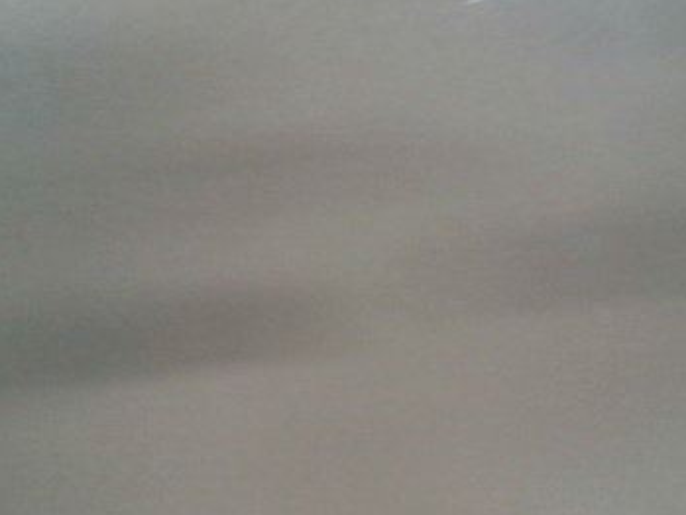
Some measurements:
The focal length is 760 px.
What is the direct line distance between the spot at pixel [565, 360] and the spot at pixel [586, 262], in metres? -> 0.047
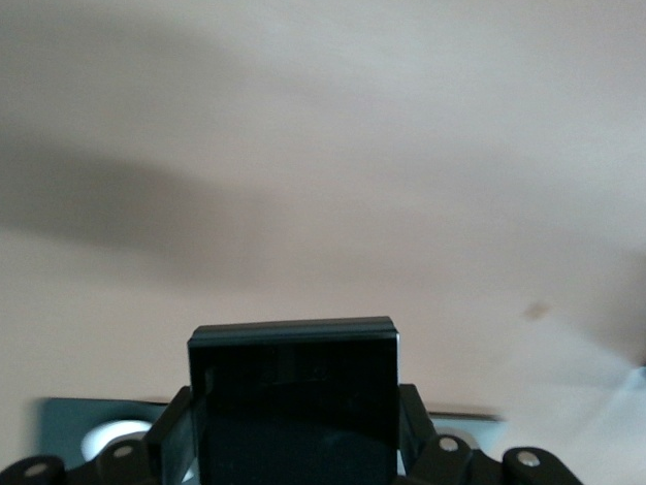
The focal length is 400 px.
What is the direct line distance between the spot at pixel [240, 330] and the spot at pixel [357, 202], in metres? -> 0.227
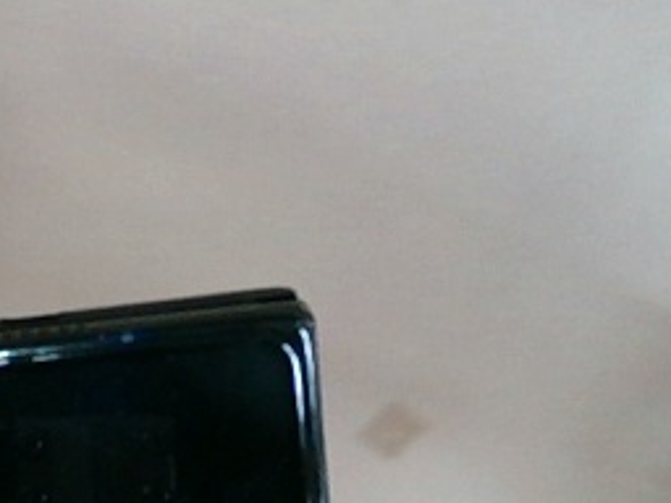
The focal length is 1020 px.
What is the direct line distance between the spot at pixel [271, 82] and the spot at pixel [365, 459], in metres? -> 0.197
